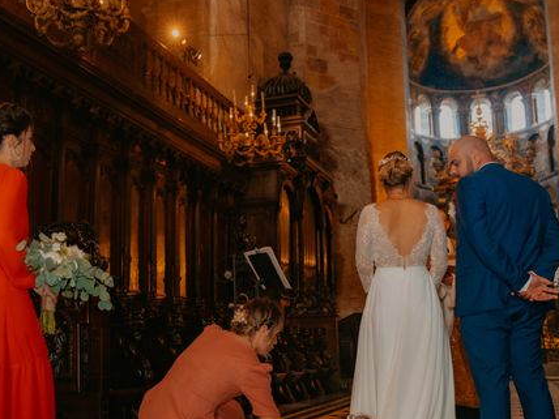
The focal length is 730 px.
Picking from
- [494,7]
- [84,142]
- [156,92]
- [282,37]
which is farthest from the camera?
[494,7]

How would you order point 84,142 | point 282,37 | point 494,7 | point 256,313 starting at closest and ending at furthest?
point 256,313
point 84,142
point 282,37
point 494,7

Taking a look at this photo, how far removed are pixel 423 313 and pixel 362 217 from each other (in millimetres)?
602

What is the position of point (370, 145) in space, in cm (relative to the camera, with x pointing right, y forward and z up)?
(228, 1846, 161)

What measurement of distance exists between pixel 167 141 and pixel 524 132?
29.2m

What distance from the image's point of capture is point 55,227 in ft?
17.5

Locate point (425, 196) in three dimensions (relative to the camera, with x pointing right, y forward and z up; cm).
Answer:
(709, 3600, 64)

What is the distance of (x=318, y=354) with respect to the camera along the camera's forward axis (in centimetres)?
1109

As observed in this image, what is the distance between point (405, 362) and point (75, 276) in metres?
1.83

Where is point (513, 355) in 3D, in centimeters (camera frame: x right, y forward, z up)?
(115, 365, -72)

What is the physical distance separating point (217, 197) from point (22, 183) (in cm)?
854

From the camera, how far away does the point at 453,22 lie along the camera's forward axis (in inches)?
1391

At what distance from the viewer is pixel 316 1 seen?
705 inches

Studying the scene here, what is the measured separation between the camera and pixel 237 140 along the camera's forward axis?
1007 cm

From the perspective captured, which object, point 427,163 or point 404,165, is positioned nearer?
point 404,165

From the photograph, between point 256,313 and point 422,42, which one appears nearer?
point 256,313

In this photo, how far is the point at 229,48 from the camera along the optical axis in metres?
13.5

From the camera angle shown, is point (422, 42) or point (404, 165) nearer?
point (404, 165)

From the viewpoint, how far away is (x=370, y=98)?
73.0 feet

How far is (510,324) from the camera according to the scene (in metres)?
3.67

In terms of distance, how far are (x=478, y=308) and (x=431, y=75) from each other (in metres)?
35.2

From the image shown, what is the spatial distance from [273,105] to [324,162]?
3.66 metres

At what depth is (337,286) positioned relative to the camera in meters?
16.6
